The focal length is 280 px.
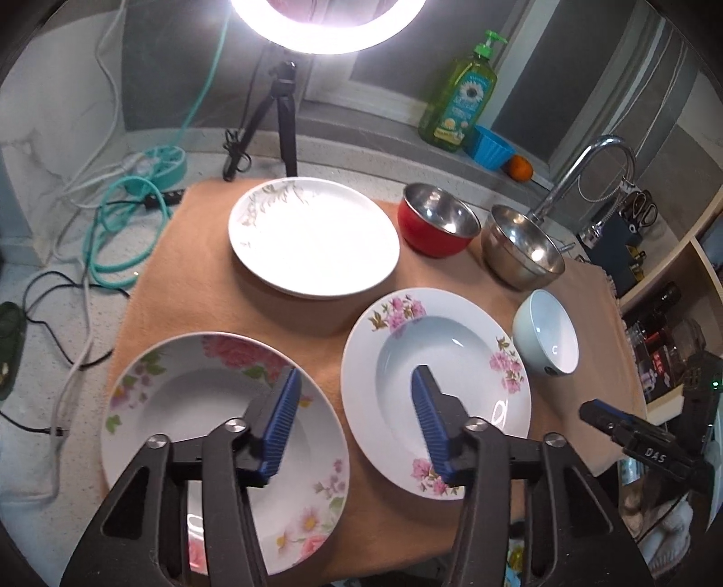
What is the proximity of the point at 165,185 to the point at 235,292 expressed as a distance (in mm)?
256

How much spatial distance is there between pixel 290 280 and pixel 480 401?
220 mm

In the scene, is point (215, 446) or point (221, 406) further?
point (221, 406)

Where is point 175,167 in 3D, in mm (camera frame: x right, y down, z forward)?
(-275, -201, 322)

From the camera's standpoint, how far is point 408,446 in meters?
0.20

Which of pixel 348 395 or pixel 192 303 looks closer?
pixel 348 395

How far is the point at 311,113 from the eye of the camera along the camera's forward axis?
0.41 m

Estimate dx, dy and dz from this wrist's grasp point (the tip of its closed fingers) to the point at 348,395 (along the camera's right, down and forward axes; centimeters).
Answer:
(-0.6, 3.4, 6.2)

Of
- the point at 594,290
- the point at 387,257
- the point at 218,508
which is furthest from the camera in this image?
the point at 594,290

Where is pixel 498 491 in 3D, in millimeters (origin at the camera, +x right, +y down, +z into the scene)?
(34, 46, 48)

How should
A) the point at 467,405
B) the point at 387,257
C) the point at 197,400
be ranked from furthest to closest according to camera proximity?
the point at 387,257
the point at 467,405
the point at 197,400

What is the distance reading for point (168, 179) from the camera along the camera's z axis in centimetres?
32.0

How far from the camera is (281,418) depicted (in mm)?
86

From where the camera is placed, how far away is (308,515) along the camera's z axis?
0.14m

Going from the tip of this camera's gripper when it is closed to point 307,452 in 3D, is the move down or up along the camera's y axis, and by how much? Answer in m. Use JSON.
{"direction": "down", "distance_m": 0.071}

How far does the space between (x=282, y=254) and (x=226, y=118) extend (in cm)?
32.5

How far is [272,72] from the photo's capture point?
0.26 m

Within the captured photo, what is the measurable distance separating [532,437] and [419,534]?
17.1 cm

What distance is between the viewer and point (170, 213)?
0.30 metres

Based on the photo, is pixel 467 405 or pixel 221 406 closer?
pixel 221 406

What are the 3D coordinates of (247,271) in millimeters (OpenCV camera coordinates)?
(-106, -28, 254)

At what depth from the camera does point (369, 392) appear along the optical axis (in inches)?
7.92

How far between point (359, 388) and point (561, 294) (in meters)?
0.44

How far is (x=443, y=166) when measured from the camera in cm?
48.8

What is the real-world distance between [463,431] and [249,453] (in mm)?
64

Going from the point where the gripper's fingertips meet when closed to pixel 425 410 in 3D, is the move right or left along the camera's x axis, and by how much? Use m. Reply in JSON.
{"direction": "right", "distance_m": 0.025}

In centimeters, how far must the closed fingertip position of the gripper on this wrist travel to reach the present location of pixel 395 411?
11.0
